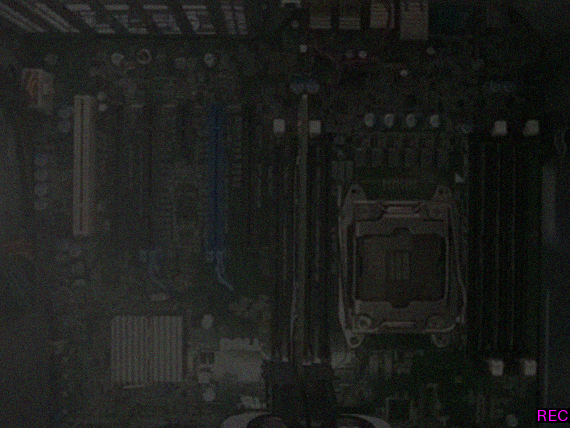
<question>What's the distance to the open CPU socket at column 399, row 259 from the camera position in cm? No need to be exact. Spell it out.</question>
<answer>Thirty-six centimetres.</answer>
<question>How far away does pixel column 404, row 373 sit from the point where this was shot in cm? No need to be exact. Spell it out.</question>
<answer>Thirty-six centimetres.</answer>
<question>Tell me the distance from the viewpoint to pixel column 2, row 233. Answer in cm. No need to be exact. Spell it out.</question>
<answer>Thirty-two centimetres.</answer>
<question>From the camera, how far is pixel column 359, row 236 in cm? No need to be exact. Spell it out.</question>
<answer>Thirty-five centimetres.</answer>
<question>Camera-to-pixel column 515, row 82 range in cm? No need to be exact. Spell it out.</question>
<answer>Thirty-five centimetres.</answer>
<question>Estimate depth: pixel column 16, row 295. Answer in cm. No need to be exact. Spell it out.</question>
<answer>Thirty-two centimetres.</answer>
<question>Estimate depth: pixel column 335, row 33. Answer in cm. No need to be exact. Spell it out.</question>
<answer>Thirty-five centimetres.</answer>
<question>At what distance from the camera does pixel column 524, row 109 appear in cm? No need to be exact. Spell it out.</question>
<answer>Thirty-six centimetres.</answer>
